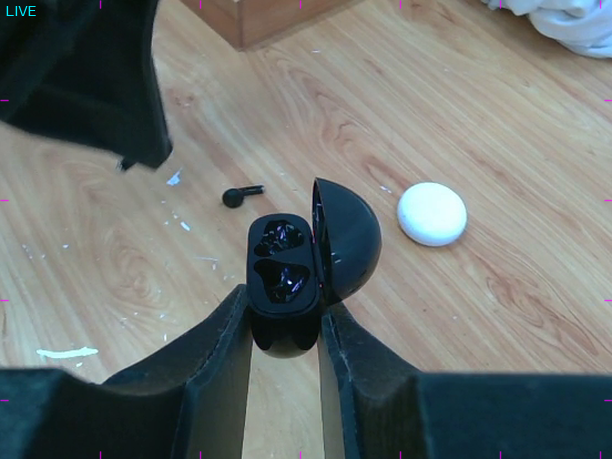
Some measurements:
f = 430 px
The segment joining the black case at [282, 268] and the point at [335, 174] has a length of 8.7 inches.
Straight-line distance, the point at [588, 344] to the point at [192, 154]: 12.3 inches.
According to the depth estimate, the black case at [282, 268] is 4.9 inches from the camera.
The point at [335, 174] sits 13.3 inches from the camera.
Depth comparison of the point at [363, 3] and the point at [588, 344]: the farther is the point at [363, 3].
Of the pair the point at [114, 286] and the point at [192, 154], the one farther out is the point at [192, 154].
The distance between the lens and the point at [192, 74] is 14.9 inches.
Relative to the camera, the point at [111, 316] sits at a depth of 10.4 inches.
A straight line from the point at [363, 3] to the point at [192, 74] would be 8.0 inches long.
